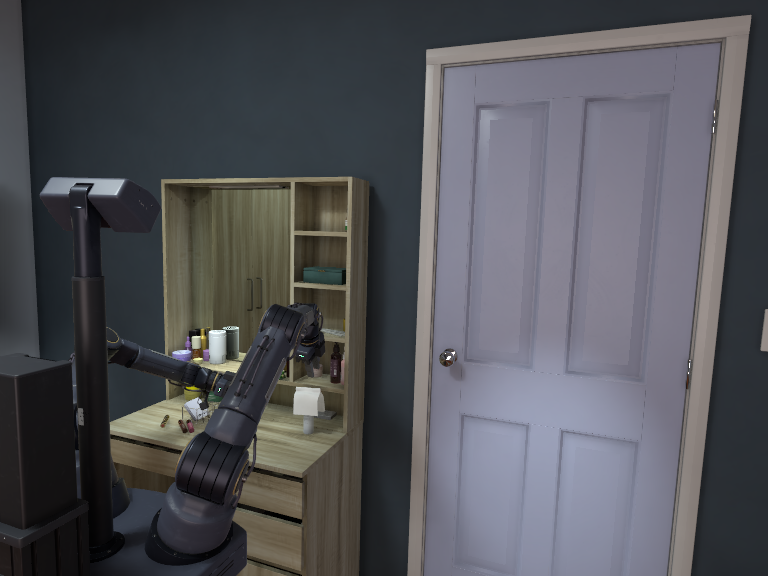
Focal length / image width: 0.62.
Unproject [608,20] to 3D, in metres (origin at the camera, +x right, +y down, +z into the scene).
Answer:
(0.661, -0.788, 1.429)

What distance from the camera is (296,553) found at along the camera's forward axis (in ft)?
4.750

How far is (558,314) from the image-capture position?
155.9 cm

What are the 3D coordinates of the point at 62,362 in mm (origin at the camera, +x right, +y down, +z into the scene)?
(-526, 122, 793)

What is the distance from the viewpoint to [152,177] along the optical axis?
208.2cm

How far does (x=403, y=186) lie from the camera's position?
1696 millimetres

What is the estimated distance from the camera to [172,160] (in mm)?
2036

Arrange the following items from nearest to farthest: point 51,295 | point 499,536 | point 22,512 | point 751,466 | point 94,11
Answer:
point 22,512
point 751,466
point 499,536
point 94,11
point 51,295

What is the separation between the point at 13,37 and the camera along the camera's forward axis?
2.235m

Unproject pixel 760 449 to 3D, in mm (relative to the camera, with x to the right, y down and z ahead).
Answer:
(1085, 465, 1398)

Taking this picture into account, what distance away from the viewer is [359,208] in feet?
5.414

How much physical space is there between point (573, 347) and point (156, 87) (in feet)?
6.327

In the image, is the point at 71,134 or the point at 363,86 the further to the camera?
the point at 71,134

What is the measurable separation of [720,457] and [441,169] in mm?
1225

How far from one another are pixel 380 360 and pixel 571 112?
1.043 m

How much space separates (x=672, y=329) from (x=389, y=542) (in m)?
1.258

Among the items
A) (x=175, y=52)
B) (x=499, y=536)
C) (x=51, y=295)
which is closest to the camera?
(x=499, y=536)

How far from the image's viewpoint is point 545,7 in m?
1.484

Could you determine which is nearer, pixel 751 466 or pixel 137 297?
pixel 751 466

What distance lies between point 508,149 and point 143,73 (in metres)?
1.564

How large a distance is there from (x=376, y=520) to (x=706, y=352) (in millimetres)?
1277

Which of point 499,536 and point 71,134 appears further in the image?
point 71,134

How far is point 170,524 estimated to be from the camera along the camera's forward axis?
2.970 feet
